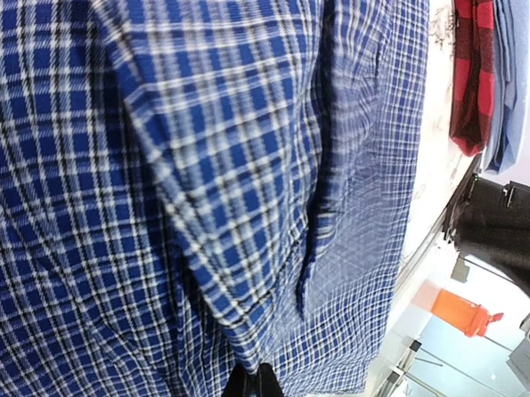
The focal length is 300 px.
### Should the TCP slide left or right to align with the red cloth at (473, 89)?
Right, that's it.

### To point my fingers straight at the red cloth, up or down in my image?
Should be up.

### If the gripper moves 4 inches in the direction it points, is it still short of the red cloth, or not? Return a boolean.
true

